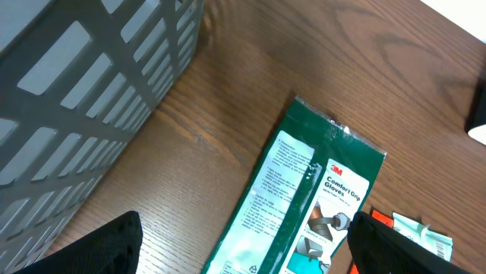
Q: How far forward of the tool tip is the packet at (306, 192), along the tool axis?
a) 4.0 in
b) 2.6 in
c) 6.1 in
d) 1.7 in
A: c
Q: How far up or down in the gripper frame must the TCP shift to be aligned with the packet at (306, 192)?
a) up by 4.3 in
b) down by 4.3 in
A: b
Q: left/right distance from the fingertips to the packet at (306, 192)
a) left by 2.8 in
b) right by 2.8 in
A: b
